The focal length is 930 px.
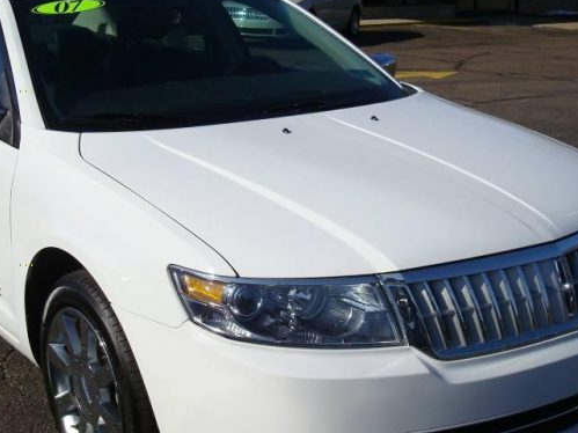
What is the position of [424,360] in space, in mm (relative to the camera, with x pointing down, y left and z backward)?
(398, -373, -2588)

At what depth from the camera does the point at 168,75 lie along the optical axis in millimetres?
3908

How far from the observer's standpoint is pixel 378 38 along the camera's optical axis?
2237 centimetres

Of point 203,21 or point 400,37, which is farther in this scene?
point 400,37

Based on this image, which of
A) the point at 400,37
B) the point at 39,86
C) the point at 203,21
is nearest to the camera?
the point at 39,86

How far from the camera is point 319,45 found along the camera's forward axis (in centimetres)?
452

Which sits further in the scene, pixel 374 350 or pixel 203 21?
pixel 203 21

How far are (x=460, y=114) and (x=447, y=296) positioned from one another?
5.18 feet

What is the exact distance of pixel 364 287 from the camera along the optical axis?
2.61 m

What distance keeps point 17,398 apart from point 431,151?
78.4 inches

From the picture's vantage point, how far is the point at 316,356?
8.37ft

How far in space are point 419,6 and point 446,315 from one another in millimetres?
27789

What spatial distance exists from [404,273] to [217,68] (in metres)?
1.78

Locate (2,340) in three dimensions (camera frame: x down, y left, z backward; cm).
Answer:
(60, 138, -444)

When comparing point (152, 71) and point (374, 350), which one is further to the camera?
point (152, 71)

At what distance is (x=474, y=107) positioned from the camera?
11053mm

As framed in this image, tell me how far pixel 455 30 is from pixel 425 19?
441 centimetres

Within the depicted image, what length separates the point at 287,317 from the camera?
2601 mm

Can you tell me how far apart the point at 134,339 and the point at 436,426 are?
3.00 ft

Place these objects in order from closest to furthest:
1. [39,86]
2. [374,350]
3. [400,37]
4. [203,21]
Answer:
[374,350]
[39,86]
[203,21]
[400,37]

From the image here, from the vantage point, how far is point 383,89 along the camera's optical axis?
424cm

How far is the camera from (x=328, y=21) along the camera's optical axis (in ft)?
67.3

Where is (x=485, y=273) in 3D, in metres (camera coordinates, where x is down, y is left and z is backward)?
(0.17, -0.57, -2.73)
